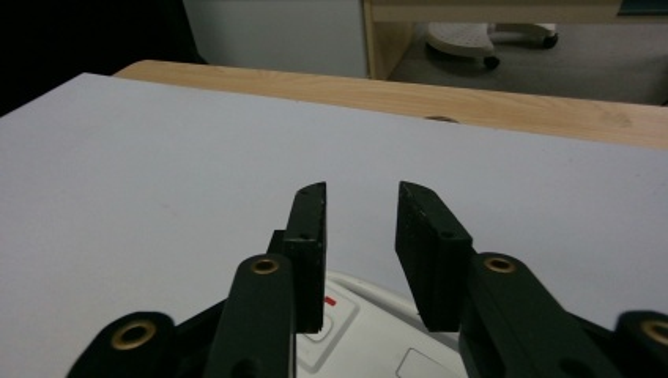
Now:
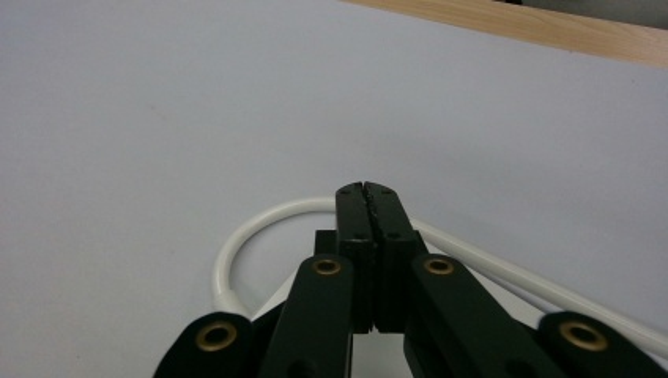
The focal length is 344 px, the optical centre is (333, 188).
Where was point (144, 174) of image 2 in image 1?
[157, 263]
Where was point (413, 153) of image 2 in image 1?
[367, 228]
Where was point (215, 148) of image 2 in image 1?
[212, 237]
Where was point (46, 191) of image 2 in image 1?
[82, 283]
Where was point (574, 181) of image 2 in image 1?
[495, 241]
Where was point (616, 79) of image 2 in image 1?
[532, 150]
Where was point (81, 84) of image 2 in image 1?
[108, 191]
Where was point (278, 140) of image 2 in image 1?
[261, 227]
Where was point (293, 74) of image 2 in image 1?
[275, 169]
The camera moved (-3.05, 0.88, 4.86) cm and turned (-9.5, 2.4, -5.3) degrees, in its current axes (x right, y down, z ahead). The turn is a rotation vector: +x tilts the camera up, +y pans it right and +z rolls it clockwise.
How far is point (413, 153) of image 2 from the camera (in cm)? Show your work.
Match in image 1: (367, 228)
Lens distortion: small
Corrected for the turn = (367, 228) rotated by (9.5, -2.4, 5.3) degrees = (351, 173)
Disparity in x = 351 - 413 = -62 px
Pixels from centre = 351 - 333 = 18 px
Depth = (focal length * move right - pixels from centre * move ahead) / disparity = (344 * (-3.05) - 18 * 4.86) / (-62) = (-1049.2 - 87.48) / (-62) = -1136.68 / (-62) = 18.3 cm
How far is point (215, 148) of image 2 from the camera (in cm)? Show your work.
Match in image 1: (212, 237)
Lens distortion: small
Corrected for the turn = (212, 237) rotated by (9.5, -2.4, 5.3) degrees = (195, 168)
Disparity in x = 195 - 215 = -20 px
Pixels from centre = 195 - 333 = -138 px
Depth = (focal length * move right - pixels from centre * move ahead) / disparity = (344 * (-3.05) - (-138) * 4.86) / (-20) = (-1049.2 - (-670.68)) / (-20) = -378.52 / (-20) = 18.9 cm
